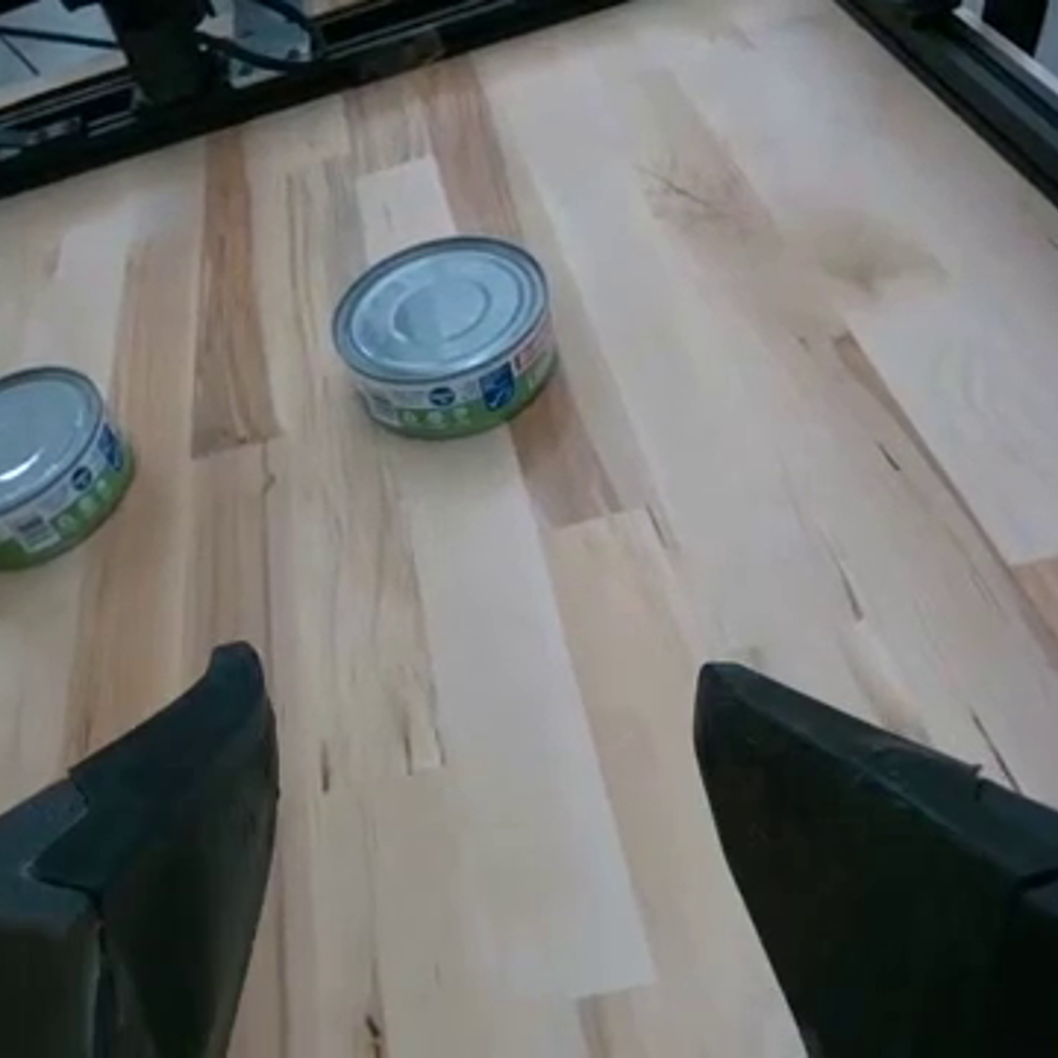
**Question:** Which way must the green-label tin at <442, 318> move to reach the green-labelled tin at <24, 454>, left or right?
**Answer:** Left

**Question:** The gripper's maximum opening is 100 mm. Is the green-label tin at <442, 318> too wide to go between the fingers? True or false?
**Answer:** False

